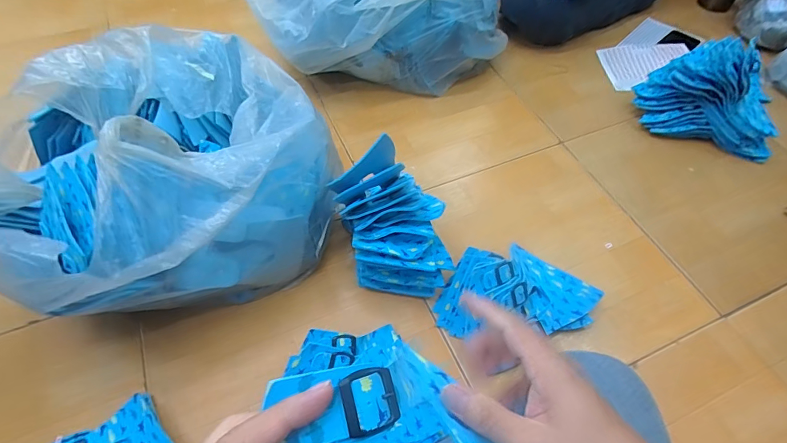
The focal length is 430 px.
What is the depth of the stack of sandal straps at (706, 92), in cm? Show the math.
Opposite edges: (632, 100), (770, 100)
Actual span ~ 26.3 cm
Span in pixels = 770 - 632 = 138 px
Depth = focal length * actual span / span in pixels = 430 * 26.3 / 138 = 81.9 cm
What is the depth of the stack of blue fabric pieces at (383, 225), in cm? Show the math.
Opposite edges: (382, 133), (432, 296)
Actual span ~ 24.6 cm
Span in pixels = sqrt((432 - 382)**2 + (296 - 133)**2) = 170 px
Depth = focal length * actual span / span in pixels = 430 * 24.6 / 170 = 62.2 cm
